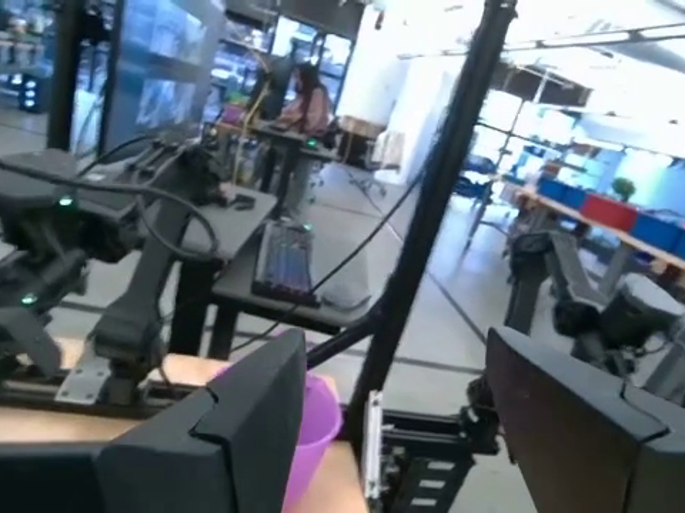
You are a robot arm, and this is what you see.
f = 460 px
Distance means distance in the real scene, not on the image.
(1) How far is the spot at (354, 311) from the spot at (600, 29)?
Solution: 4582 mm
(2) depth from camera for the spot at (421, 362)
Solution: 2862 mm
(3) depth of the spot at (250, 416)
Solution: 67 mm
